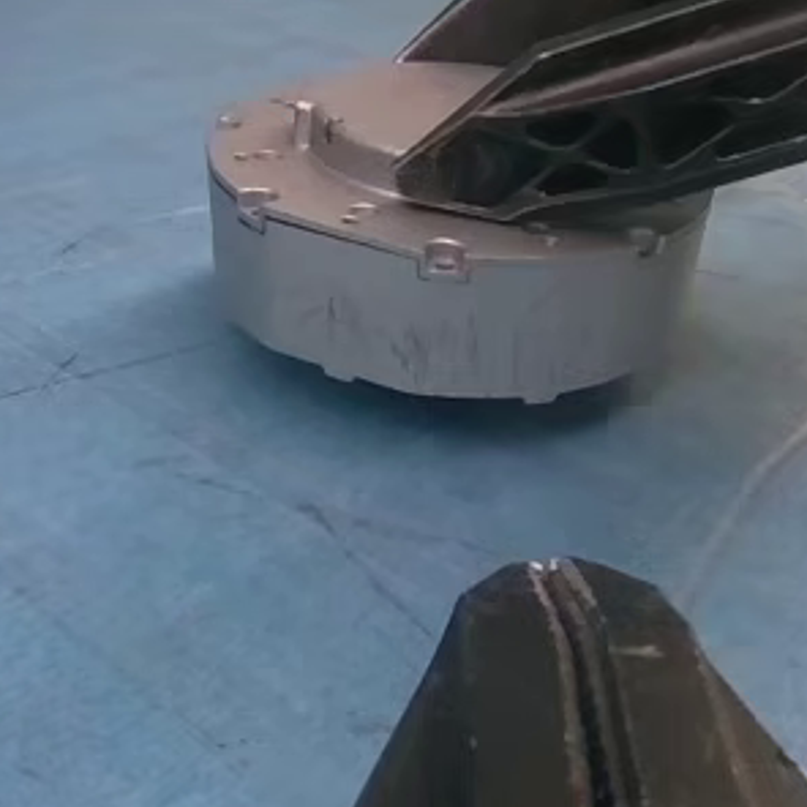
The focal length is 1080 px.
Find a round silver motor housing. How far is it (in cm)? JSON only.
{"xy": [353, 279], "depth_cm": 17.1}
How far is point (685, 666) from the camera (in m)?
0.08
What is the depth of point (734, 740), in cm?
7.1
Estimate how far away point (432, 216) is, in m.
0.17
